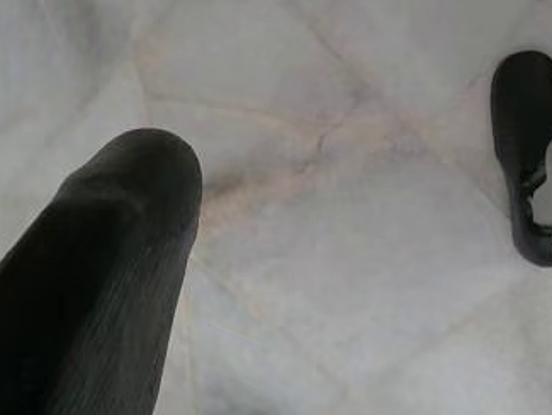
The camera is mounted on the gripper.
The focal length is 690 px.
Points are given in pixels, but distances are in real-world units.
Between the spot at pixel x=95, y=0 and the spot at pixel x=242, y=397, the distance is 38.9 centimeters.
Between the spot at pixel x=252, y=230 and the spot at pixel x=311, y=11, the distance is 20.6 centimeters.
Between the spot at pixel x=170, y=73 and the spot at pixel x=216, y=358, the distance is 26.6 centimeters.
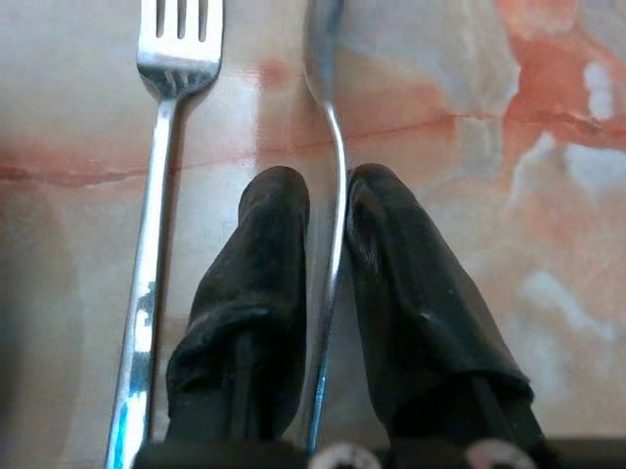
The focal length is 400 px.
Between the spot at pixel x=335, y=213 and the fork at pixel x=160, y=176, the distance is 4.8 centimeters.
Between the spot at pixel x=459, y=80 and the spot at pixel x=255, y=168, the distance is 7.6 centimeters.
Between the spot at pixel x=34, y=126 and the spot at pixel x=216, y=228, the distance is 5.4 centimeters.
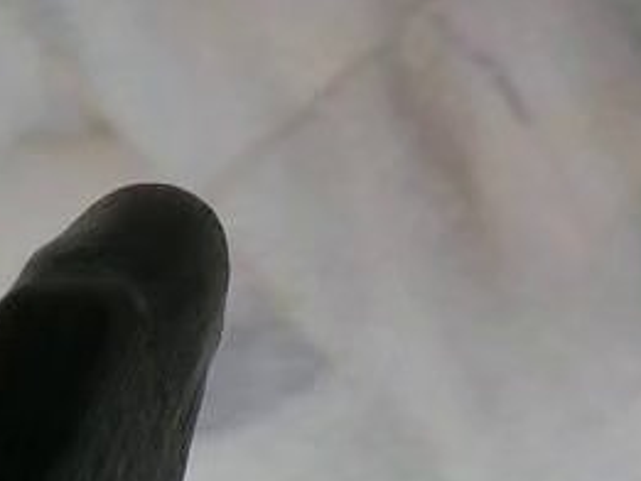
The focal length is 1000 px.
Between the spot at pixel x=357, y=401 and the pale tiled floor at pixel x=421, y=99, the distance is 19.6 centimeters.
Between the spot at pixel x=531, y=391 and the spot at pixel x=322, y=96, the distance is 22.8 centimeters.
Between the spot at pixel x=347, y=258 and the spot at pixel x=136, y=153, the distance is 15.1 centimeters.
